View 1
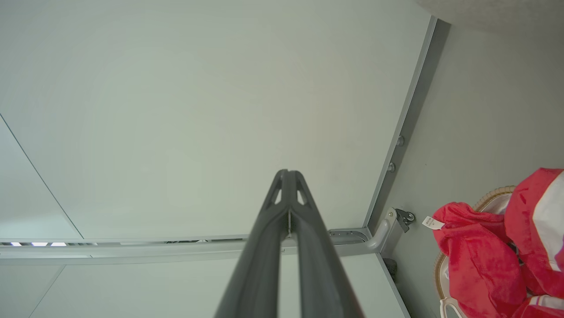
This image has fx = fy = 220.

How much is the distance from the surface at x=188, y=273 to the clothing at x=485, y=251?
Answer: Around 78.4 centimetres.
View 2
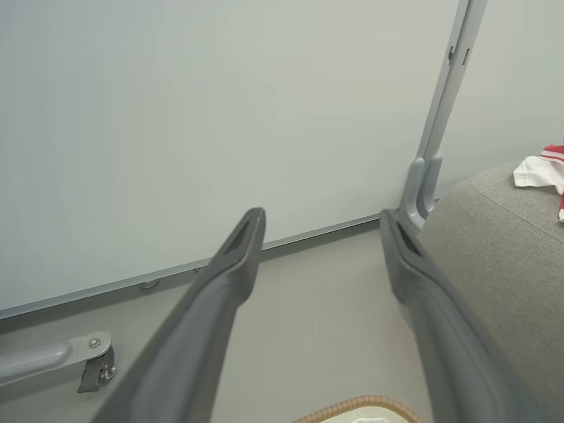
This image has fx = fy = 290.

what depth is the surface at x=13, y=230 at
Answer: Around 45.7 centimetres.
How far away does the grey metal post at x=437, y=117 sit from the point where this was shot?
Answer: Roughly 66.2 centimetres.
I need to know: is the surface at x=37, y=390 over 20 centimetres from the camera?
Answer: Yes
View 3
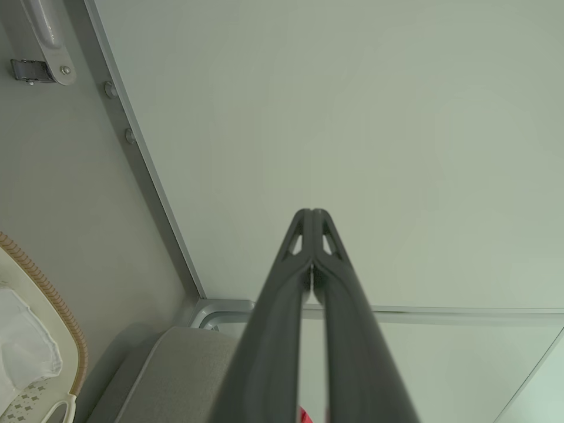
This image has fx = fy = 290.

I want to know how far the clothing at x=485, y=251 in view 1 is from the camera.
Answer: Its depth is about 32.1 centimetres.
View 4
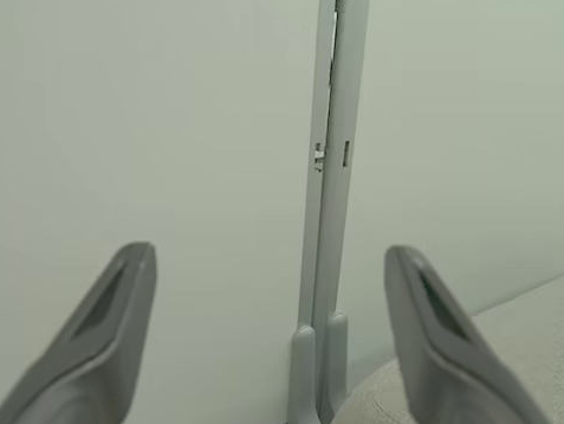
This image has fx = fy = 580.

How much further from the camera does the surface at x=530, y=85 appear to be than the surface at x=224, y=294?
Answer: The surface at x=530, y=85 sits 31.9 centimetres further back.
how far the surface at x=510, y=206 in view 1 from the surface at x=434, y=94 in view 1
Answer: The distance is about 44.0 centimetres.
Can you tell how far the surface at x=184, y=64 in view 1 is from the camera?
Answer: I'd estimate 53.7 centimetres.
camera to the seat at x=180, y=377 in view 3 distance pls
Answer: Roughly 59.1 centimetres from the viewpoint.
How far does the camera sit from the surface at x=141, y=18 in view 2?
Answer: 36.5 centimetres or so.
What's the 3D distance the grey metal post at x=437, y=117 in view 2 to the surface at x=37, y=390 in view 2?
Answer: 96.1 centimetres or so.
